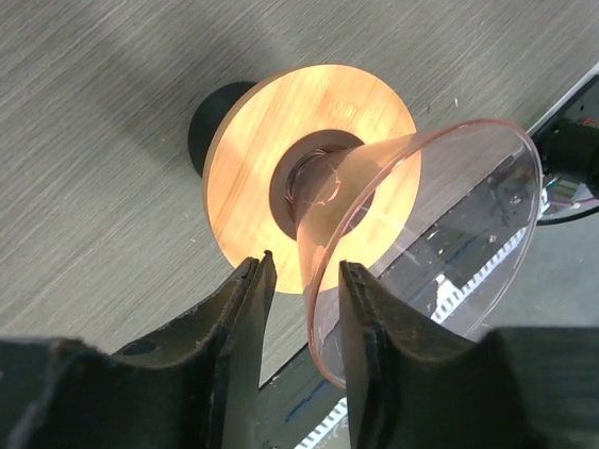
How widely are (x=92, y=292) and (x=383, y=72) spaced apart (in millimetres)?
301

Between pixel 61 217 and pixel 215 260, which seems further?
pixel 215 260

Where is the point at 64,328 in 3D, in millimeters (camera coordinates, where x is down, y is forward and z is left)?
(80, 329, 182)

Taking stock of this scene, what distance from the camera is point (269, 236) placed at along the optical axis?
20.8 centimetres

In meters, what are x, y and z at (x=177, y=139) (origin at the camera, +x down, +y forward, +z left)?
(-0.063, 0.312, 0.091)

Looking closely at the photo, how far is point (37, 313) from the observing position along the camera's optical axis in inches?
12.48

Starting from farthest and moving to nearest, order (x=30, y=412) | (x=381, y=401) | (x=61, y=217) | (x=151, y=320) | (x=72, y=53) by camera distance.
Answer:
(x=151, y=320), (x=61, y=217), (x=72, y=53), (x=381, y=401), (x=30, y=412)

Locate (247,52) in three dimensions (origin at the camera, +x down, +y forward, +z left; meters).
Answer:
(-0.128, 0.309, 0.039)

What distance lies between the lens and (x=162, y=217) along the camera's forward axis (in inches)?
12.96

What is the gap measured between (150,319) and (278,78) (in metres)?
0.256

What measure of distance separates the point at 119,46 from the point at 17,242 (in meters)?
0.152

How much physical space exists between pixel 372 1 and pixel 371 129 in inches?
7.26

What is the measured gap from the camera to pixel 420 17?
1.170 ft

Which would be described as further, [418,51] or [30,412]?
[418,51]

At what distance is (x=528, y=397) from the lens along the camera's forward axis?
35mm

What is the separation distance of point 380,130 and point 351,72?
0.111 feet

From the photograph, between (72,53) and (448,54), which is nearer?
(72,53)

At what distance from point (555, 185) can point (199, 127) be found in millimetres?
459

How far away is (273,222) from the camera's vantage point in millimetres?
206

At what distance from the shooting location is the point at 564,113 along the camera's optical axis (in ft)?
1.540

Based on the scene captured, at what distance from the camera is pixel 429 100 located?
0.392m

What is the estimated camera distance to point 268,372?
435mm

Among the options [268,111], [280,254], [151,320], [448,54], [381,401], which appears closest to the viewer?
[381,401]
